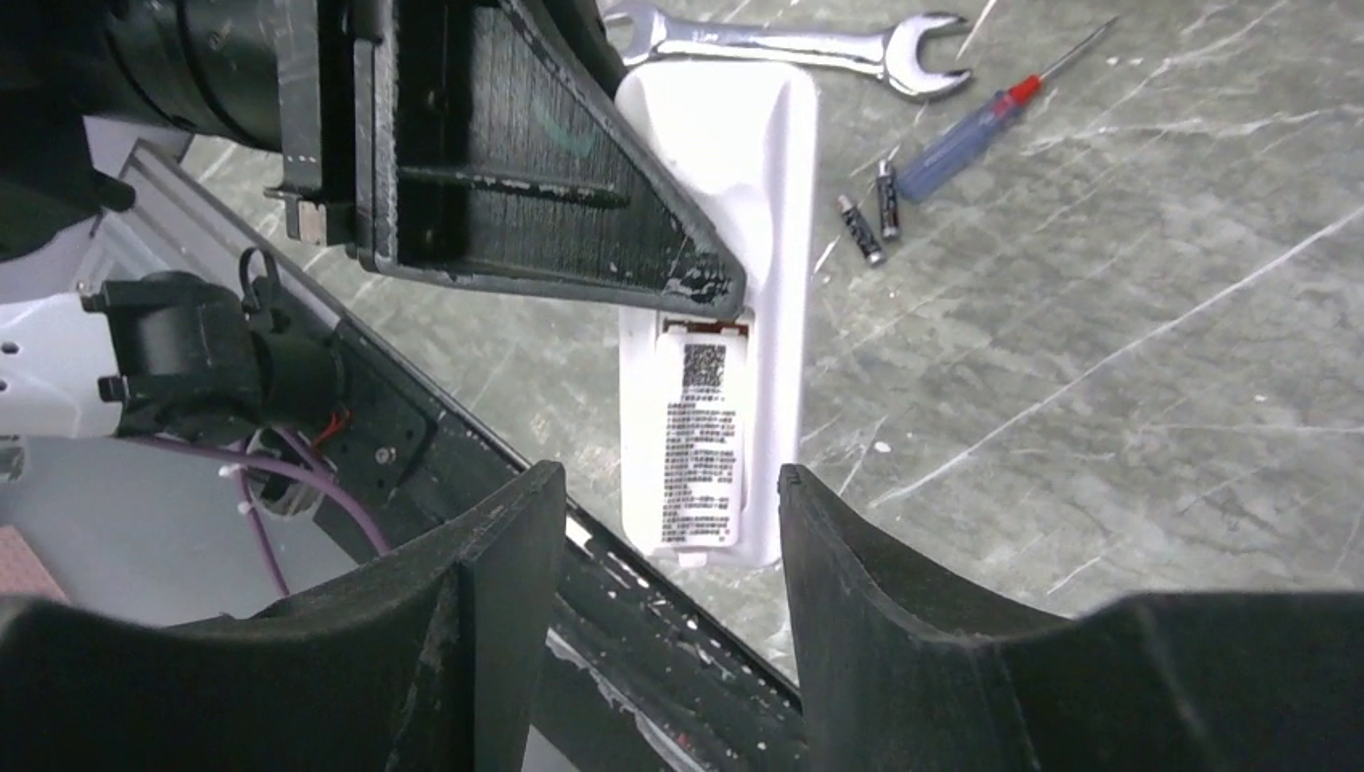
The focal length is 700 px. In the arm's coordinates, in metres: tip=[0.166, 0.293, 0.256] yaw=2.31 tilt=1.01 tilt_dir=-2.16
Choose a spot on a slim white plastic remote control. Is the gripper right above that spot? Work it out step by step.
Slim white plastic remote control: at (710, 436)
Going straight down, the gripper lands at: (718, 466)
Gap right in the image ≈ -0.001 m
Gap up in the image ≈ 0.008 m
Image right, in the arm's axes = (cos(yaw), sin(yaw)) = (cos(2.31), sin(2.31)) = (-0.674, 0.739)
Image up, in the arm's axes = (-sin(yaw), cos(yaw)) = (-0.739, -0.674)
Move = gap right * image right + gap up * image up = -0.001 * (-0.674, 0.739) + 0.008 * (-0.739, -0.674) = (-0.005, -0.006) m
Target = tip + move = (0.166, 0.293) + (-0.005, -0.006) = (0.161, 0.287) m
Distance to move = sqrt((-0.005)^2 + (-0.006)^2) = 0.008 m
Lined up (within 0.02 m)? 0.008 < 0.02, so yes
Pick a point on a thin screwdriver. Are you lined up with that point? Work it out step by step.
Thin screwdriver: at (956, 148)
Going straight down, the gripper lands at: (718, 466)
Gap right in the image ≈ 0.059 m
Gap up in the image ≈ 0.160 m
Image right, in the arm's axes = (cos(yaw), sin(yaw)) = (cos(2.31), sin(2.31)) = (-0.674, 0.739)
Image up, in the arm's axes = (-sin(yaw), cos(yaw)) = (-0.739, -0.674)
Move = gap right * image right + gap up * image up = 0.059 * (-0.674, 0.739) + 0.160 * (-0.739, -0.674) = (-0.158, -0.064) m
Target = tip + move = (0.166, 0.293) + (-0.158, -0.064) = (0.008, 0.229) m
Distance to move = sqrt((-0.158)^2 + (-0.064)^2) = 0.170 m
Lined up (within 0.02 m)? 0.170 >= 0.02, so no
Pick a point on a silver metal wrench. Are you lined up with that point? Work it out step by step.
Silver metal wrench: at (788, 39)
Going straight down, the gripper lands at: (718, 466)
Gap right in the image ≈ -0.028 m, ignoring height (the point only appears right of the landing spot because of the viewpoint)
Gap up in the image ≈ 0.239 m
Image right, in the arm's axes = (cos(yaw), sin(yaw)) = (cos(2.31), sin(2.31)) = (-0.674, 0.739)
Image up, in the arm's axes = (-sin(yaw), cos(yaw)) = (-0.739, -0.674)
Move = gap right * image right + gap up * image up = -0.028 * (-0.674, 0.739) + 0.239 * (-0.739, -0.674) = (-0.158, -0.182) m
Target = tip + move = (0.166, 0.293) + (-0.158, -0.182) = (0.008, 0.111) m
Distance to move = sqrt((-0.158)^2 + (-0.182)^2) = 0.241 m
Lined up (within 0.02 m)? 0.241 >= 0.02, so no
